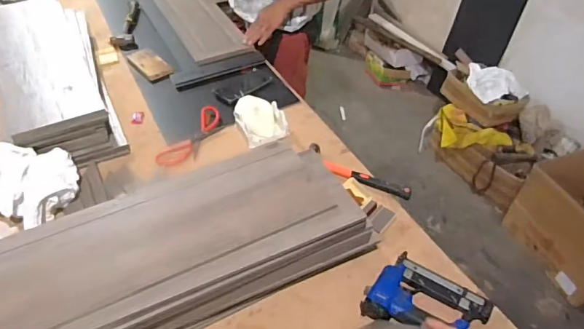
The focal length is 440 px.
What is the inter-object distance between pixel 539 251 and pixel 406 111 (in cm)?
113.1

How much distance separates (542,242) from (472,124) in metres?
0.57

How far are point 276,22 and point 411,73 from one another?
5.176ft

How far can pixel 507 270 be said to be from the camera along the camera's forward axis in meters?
1.75

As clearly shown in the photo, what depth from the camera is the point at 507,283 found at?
1739 mm

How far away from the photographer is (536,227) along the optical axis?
1.80 metres

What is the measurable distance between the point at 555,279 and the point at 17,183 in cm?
178.9

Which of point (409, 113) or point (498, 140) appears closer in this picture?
point (498, 140)

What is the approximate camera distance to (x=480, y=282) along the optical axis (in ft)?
5.79

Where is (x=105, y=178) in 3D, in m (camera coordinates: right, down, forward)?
(-0.421, 0.032, 1.003)

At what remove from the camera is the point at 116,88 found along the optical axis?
1.26 meters

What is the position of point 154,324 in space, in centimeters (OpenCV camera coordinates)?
(-20.4, 23.6, 65.5)

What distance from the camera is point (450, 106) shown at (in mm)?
2047

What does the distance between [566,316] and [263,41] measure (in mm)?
1415

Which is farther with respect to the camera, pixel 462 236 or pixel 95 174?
pixel 462 236

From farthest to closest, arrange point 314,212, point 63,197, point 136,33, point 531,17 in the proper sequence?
point 531,17 → point 136,33 → point 63,197 → point 314,212

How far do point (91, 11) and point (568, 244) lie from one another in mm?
1979

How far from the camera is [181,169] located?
3.342 ft

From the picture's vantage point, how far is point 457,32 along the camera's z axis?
99.22 inches

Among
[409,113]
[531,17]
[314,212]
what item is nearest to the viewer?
[314,212]

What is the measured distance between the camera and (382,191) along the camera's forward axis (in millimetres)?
963

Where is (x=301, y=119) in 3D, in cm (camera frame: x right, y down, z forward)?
(2.6, -11.9, 116.4)

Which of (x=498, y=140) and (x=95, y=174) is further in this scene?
(x=498, y=140)
